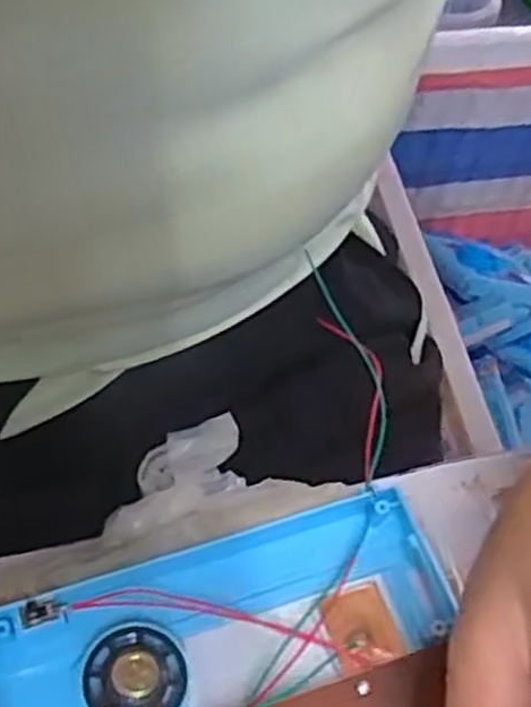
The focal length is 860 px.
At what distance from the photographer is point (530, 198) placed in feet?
3.67

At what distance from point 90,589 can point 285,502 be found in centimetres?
6.7

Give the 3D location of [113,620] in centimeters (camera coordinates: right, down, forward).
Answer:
(-4.4, 7.7, 24.1)

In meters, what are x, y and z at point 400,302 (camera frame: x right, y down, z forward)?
(0.070, -0.025, 0.460)

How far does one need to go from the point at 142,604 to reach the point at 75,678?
2.7 centimetres

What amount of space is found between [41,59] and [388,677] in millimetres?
181

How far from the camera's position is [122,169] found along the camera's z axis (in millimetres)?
228

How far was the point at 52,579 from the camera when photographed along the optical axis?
0.25 meters

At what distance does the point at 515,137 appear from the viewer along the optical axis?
41.15 inches

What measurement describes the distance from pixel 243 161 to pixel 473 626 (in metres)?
0.14

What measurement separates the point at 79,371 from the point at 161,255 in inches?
4.27

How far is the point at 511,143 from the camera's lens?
3.452 feet

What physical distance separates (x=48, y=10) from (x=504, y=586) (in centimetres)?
15.4

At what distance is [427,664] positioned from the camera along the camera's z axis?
23.9 cm

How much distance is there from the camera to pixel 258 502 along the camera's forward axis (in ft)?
0.89

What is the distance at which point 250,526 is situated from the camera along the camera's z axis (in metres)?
0.27

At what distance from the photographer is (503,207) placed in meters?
1.13

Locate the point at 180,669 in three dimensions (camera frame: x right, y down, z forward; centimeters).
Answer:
(-2.4, 8.9, 23.5)
